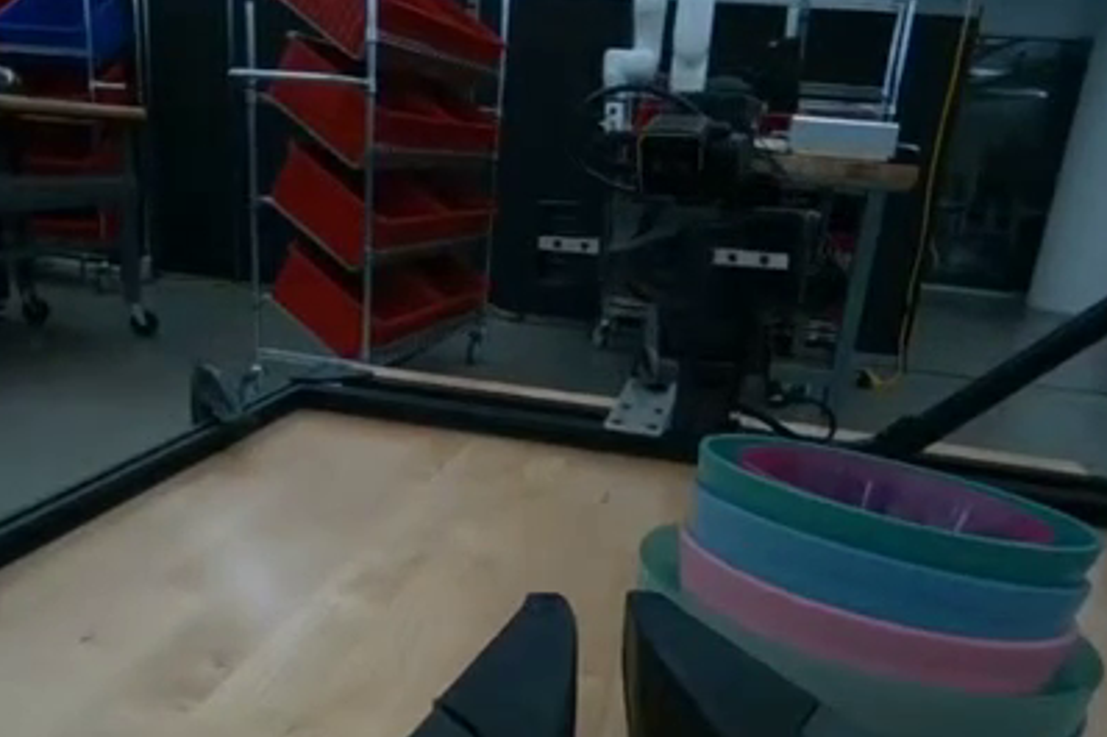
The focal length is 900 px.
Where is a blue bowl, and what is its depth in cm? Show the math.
Pixel: (888, 590)
Endpoints: (690, 528), (1073, 623)
Size in pixels = √((1073 − 690)² + (623 − 528)²) = 395 px
Actual size ≈ 12.9 cm
Depth = focal length × actual size ÷ size in pixels = 900 × 12.9 ÷ 395 = 29.4 cm
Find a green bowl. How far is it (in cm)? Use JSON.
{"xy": [955, 730], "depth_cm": 28.7}
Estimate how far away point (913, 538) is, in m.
0.29
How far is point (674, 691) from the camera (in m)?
0.09
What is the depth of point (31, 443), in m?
2.80
